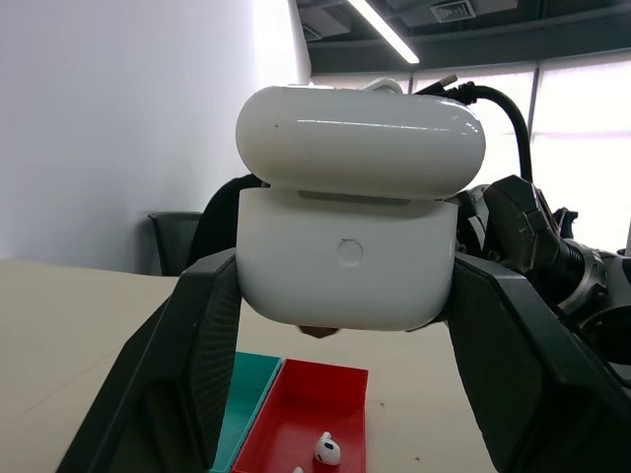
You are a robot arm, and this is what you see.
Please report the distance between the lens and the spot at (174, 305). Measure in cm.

roughly 6.9 centimetres

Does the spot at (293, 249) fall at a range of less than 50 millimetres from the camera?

no

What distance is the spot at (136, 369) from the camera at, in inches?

roughly 2.4 inches

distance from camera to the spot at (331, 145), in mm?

roughly 74 millimetres

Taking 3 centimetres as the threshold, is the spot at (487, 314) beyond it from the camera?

yes

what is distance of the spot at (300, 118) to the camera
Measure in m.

roughly 0.074 metres

